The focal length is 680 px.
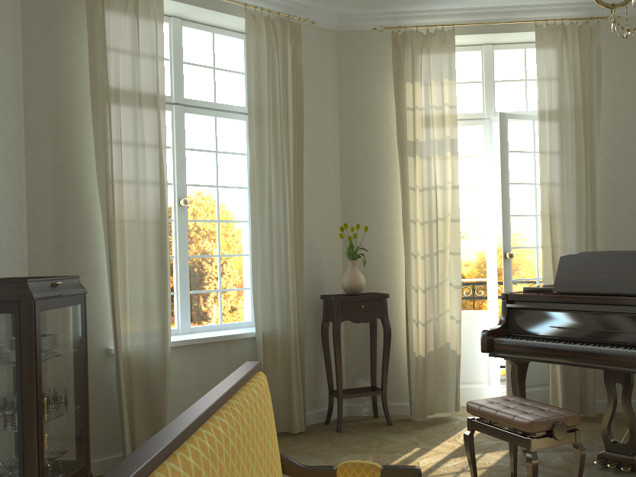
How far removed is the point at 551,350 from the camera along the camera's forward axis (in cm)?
427

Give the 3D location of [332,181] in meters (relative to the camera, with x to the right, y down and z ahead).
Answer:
(0.13, -0.51, 6.08)

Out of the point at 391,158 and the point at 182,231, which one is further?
the point at 391,158

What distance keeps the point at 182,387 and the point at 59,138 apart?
1.98m

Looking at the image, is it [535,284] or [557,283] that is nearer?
[557,283]

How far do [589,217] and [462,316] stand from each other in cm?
146

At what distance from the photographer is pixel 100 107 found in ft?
15.0

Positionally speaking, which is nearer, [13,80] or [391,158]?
[13,80]

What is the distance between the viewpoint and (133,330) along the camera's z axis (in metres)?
4.69

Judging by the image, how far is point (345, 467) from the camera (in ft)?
7.79

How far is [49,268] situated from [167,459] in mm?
3493

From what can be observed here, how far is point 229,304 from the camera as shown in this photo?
5.73 metres

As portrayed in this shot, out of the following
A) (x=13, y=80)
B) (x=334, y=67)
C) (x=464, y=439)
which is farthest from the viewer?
(x=334, y=67)

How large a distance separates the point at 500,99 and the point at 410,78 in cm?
100

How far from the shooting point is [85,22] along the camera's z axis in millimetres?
4734

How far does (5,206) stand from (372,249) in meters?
3.06

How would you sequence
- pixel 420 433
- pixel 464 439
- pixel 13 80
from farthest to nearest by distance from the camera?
pixel 420 433 → pixel 13 80 → pixel 464 439

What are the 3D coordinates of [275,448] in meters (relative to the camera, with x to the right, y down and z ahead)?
(-0.14, 0.70, 2.23)

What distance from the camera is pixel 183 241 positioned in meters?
5.45

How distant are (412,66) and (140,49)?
7.64 feet

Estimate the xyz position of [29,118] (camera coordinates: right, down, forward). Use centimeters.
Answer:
(-187, -78, 448)

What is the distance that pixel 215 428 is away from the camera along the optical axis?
1645 mm

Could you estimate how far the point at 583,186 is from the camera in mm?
5770
